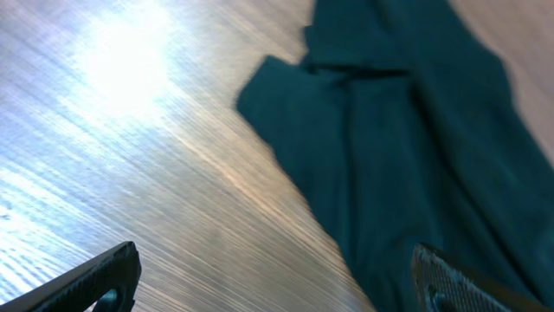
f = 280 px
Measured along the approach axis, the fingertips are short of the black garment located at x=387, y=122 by 17.5 centimetres.
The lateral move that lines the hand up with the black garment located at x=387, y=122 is 10.2 centimetres to the right.
